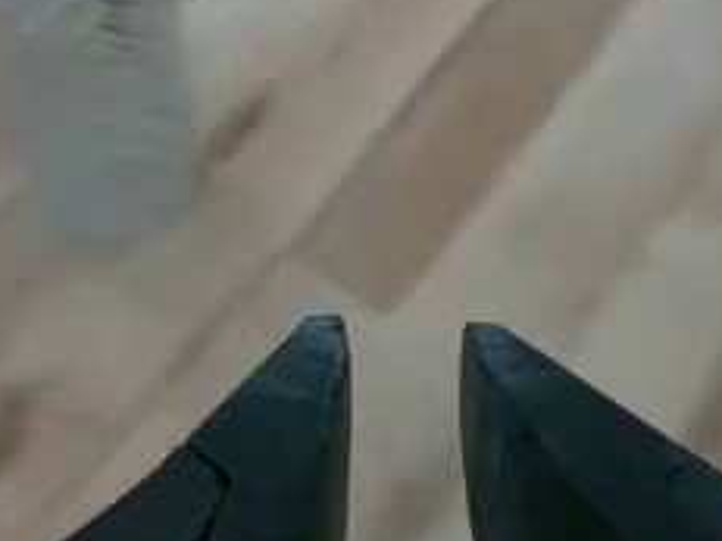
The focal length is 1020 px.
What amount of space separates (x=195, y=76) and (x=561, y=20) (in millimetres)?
138

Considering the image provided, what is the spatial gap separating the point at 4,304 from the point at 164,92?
0.278 feet

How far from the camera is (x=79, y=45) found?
0.807ft

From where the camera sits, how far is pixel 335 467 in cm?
8.1

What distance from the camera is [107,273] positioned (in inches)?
12.42

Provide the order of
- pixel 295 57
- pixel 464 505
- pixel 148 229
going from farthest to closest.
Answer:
pixel 295 57 > pixel 148 229 > pixel 464 505

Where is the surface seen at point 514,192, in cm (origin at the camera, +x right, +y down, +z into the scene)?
(5.1, -2.6, 34.0)

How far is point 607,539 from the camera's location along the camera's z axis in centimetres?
6.6

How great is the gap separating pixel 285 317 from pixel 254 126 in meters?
0.073

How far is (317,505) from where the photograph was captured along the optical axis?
0.232 ft

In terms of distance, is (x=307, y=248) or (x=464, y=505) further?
(x=307, y=248)

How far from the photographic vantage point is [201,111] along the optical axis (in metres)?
0.348

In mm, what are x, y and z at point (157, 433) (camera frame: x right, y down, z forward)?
(-59, 46, 293)

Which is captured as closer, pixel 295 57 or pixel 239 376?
pixel 239 376

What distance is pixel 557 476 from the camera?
0.074 meters

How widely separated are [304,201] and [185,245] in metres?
0.041

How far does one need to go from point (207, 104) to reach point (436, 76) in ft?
0.269

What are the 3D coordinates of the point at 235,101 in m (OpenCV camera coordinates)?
(-0.044, -0.059, 0.350)

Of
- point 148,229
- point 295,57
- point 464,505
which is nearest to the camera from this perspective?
point 464,505

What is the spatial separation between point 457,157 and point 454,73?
3.7 centimetres

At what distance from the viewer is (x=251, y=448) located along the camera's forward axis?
76 mm

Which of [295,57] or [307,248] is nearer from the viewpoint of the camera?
[307,248]

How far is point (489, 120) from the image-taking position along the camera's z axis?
1.160 feet
